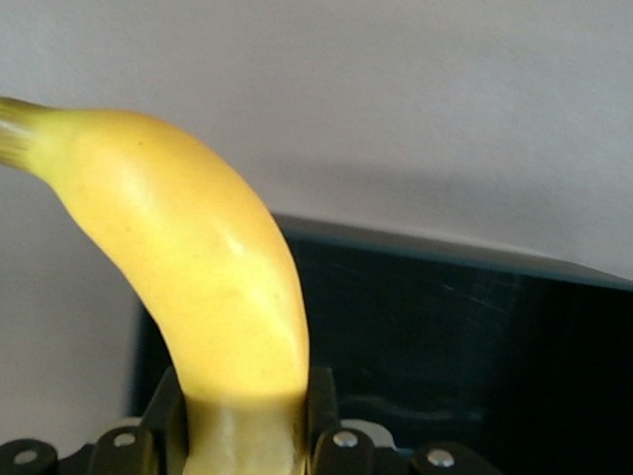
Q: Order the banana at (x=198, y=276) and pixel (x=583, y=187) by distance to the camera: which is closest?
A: the banana at (x=198, y=276)
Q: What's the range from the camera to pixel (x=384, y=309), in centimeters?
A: 41.4cm
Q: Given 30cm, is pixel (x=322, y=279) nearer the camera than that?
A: no
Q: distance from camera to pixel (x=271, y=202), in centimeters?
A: 39.1cm
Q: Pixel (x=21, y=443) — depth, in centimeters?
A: 11.0cm
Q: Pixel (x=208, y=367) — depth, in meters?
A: 0.136m
